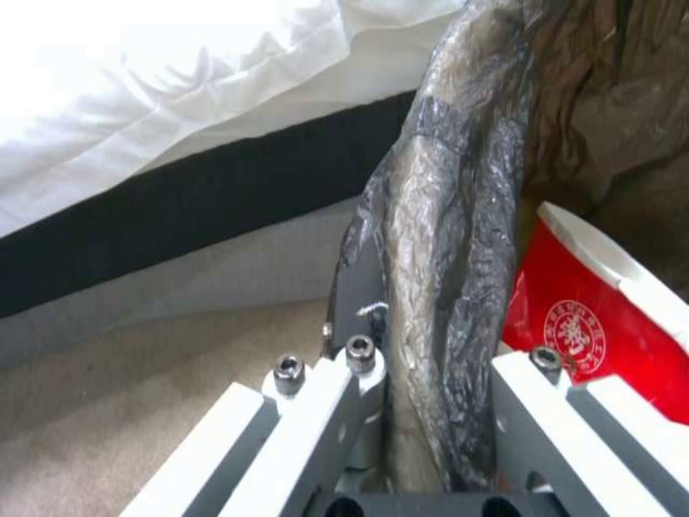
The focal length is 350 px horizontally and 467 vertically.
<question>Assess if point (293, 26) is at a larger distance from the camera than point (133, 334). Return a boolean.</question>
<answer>False</answer>
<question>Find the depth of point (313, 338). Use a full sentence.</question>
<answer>From the look of it, point (313, 338) is 65.6 centimetres from the camera.</answer>
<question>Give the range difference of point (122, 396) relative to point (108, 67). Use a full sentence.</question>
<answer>The range offset of point (122, 396) beyond point (108, 67) is 26.1 centimetres.</answer>
